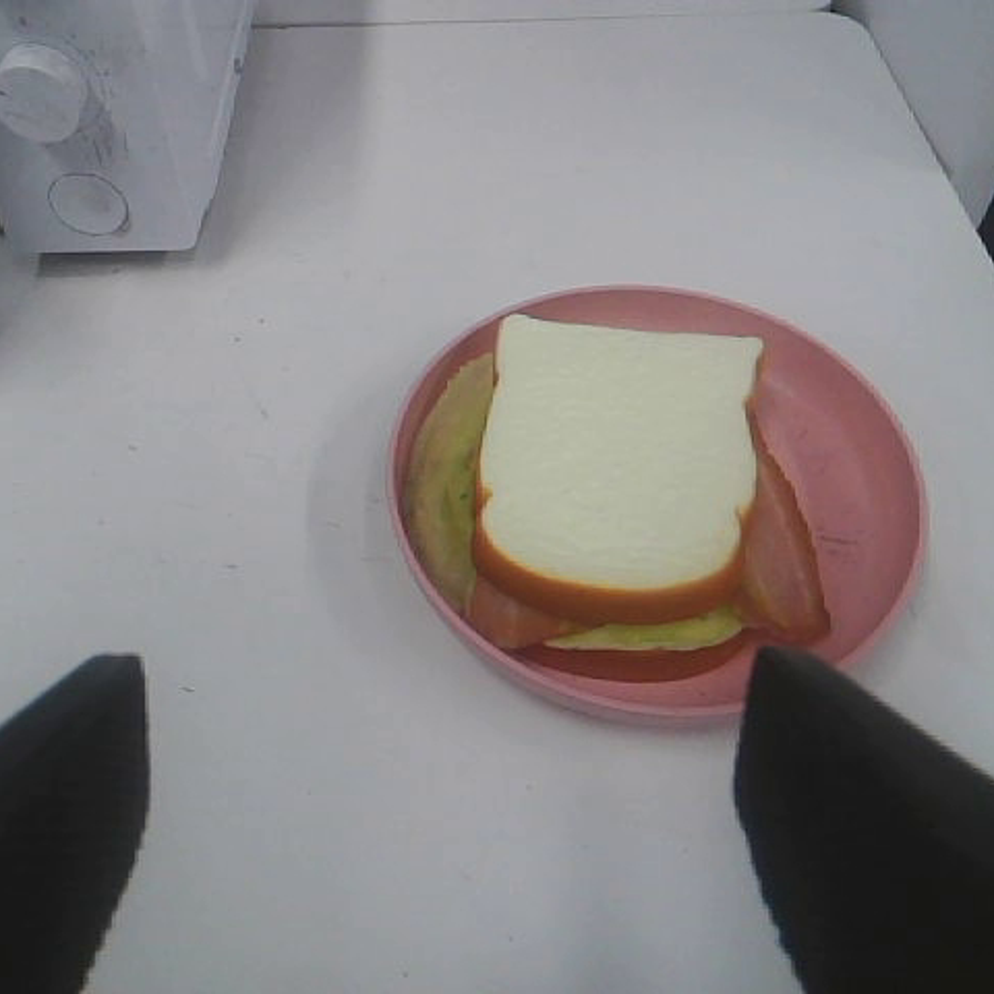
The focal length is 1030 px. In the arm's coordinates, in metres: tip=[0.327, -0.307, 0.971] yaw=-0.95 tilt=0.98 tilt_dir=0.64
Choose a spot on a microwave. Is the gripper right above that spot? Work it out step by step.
Microwave: pixel (92, 104)
Where the gripper would land: below the image
Gap right in the image ~ -0.151 m
Gap up in the image ~ 0.346 m
Image right, in the arm's axes = (cos(yaw), sin(yaw)) = (cos(-0.95), sin(-0.95)) = (0.582, -0.813)
Image up, in the arm's axes = (-sin(yaw), cos(yaw)) = (0.813, 0.582)
Move = gap right * image right + gap up * image up = -0.151 * (0.582, -0.813) + 0.346 * (0.813, 0.582) = (0.193, 0.324) m
Target = tip + move = (0.327, -0.307) + (0.193, 0.324) = (0.520, 0.017) m
Length of the move = sqrt(0.193**2 + 0.324**2) = 0.377 m
Lined up (within 0.02 m)? 0.377 >= 0.02, so no
